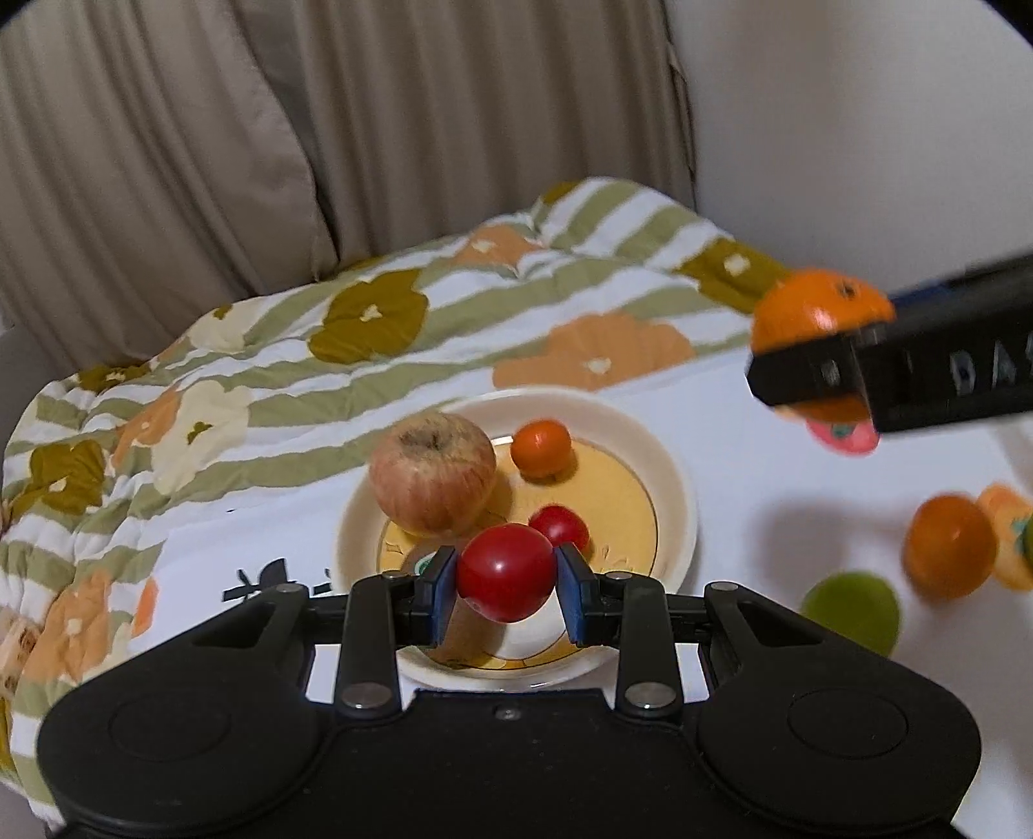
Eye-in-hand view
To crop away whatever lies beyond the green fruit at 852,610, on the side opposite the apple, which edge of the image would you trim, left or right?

Right

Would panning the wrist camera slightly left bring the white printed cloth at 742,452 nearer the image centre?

No

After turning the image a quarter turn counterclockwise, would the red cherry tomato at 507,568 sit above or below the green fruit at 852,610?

Below

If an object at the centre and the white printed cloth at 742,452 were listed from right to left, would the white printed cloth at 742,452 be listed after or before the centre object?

Before

